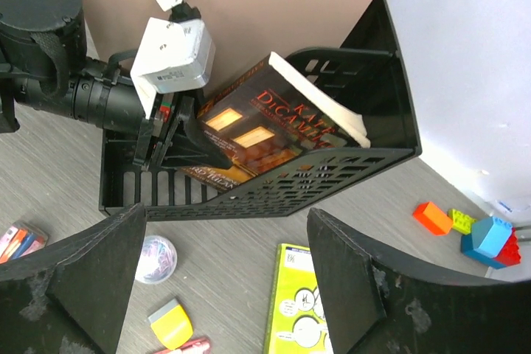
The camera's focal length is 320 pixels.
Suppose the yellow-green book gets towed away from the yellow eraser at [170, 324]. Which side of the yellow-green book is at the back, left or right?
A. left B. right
A.
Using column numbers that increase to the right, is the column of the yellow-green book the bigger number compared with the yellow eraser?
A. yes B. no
A.
